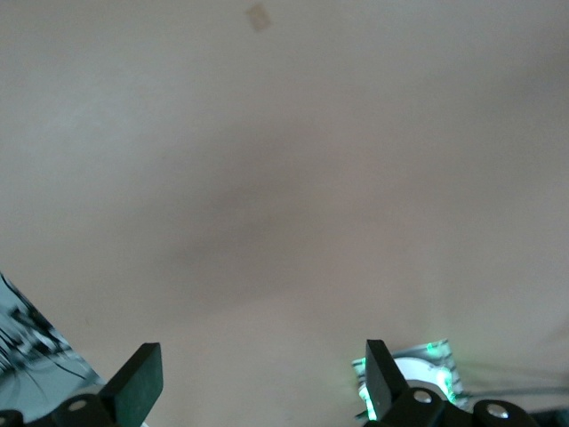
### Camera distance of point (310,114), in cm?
approx. 49.7cm

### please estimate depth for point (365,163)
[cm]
approx. 52.0cm

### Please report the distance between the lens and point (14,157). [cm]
approx. 57.2cm

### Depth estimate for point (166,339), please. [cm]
approx. 73.3cm

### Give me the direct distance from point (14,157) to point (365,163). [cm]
approx. 57.8cm

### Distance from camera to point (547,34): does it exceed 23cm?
yes

